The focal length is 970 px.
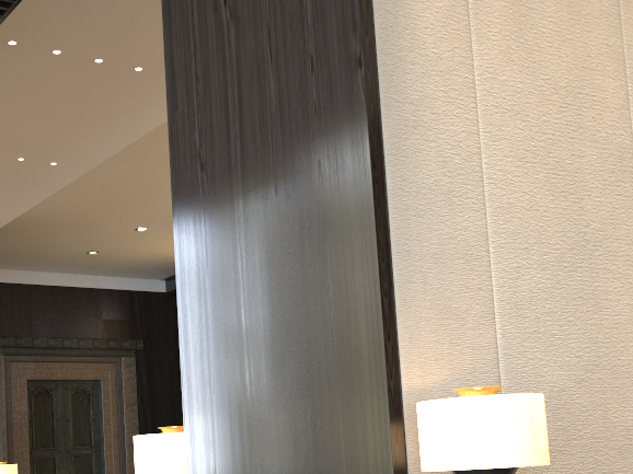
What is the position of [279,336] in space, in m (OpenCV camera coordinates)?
(-0.13, 0.36, 3.54)

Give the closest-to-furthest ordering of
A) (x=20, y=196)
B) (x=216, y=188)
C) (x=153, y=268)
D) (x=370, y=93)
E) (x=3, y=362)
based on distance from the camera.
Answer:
1. (x=370, y=93)
2. (x=216, y=188)
3. (x=20, y=196)
4. (x=3, y=362)
5. (x=153, y=268)

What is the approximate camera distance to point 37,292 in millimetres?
15066

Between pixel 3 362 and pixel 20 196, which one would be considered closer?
pixel 20 196

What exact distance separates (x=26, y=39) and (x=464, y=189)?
4.33 meters

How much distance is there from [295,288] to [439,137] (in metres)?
0.73

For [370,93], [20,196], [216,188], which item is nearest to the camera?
[370,93]

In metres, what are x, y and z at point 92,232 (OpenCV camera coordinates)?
(-3.02, -0.07, 13.02)

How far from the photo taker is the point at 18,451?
560 inches

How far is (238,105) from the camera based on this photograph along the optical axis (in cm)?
389

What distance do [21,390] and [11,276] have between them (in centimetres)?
179

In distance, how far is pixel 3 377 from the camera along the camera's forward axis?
14.3 meters

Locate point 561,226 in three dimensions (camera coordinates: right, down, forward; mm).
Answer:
(937, -35, 3859)

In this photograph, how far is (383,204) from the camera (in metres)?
3.28

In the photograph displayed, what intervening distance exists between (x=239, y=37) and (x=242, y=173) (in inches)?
21.2

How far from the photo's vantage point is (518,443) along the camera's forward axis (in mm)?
2738

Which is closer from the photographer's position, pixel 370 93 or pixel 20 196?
pixel 370 93

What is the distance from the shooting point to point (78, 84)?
302 inches

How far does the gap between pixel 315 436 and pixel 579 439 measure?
105 centimetres

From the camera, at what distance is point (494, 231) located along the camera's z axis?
142 inches

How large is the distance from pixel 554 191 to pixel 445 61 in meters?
0.69

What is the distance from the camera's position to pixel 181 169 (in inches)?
165

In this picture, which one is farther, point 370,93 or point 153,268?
point 153,268
